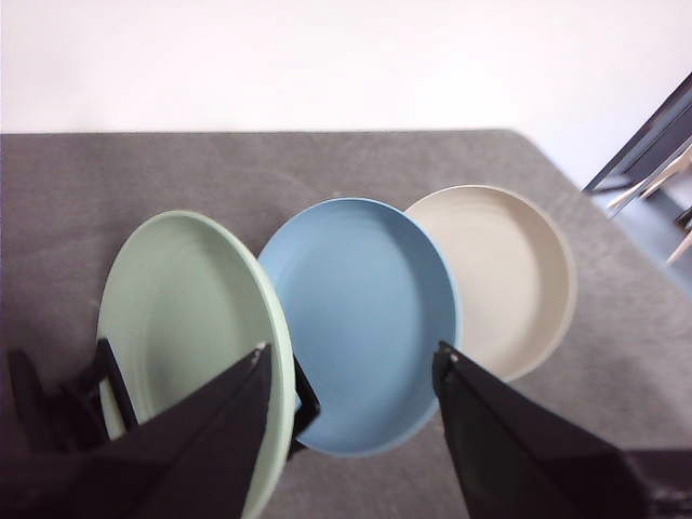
Measured horizontally, which side edge of the photo is a shorter distance from the green plate at x=189, y=324: left or right? Answer: Left
Is the green plate at x=189, y=324 closer to the image's right edge than to its left edge? Answer: No
